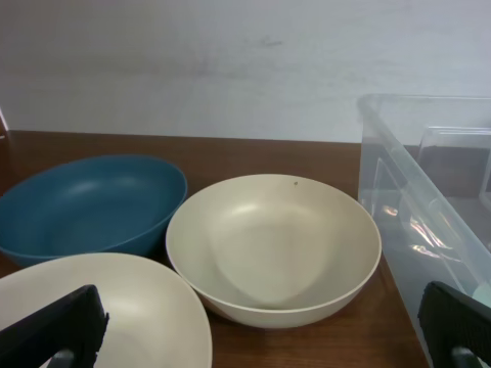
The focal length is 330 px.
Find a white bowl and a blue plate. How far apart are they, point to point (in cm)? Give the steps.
White bowl: at (272, 239), depth ~ 37.3 cm
Blue plate: at (95, 205), depth ~ 42.6 cm
Gap across the image ~ 23.0 cm
Depth gap = 42.6 - 37.3 = 5.3 cm
Distance = sqrt(gap across the image**2 + depth gap**2) = sqrt(23.0**2 + 5.3**2) = 23.6 cm
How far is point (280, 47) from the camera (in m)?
0.545
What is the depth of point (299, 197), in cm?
40.0
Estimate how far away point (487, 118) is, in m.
0.358
